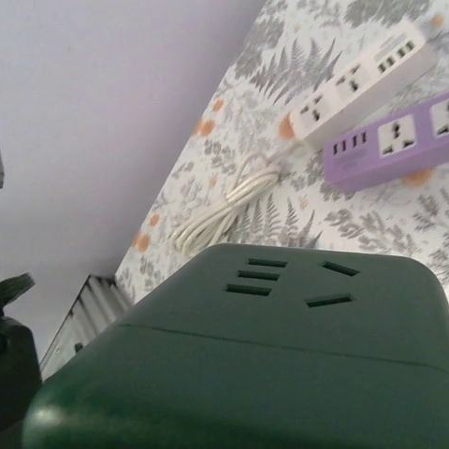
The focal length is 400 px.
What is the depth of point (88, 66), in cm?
56.2
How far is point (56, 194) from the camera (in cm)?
60.3
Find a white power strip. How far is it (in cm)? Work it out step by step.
Location: (394, 61)
Edge pixels: (296, 137), (425, 37)
Size in the image = √((425 − 296)² + (137 − 37)²) = 163 px
Actual size ≈ 15.8 cm
Distance = focal length × actual size / size in the image = 400 × 15.8 / 163 = 38.8 cm
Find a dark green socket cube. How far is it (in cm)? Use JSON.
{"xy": [289, 346], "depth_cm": 6.7}
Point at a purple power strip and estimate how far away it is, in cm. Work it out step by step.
Location: (446, 128)
Edge pixels: (401, 111), (421, 169)
Size in the image = √((421 − 401)² + (169 − 111)²) = 61 px
Actual size ≈ 5.6 cm
Distance = focal length × actual size / size in the image = 400 × 5.6 / 61 = 36.7 cm
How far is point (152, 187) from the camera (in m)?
0.689
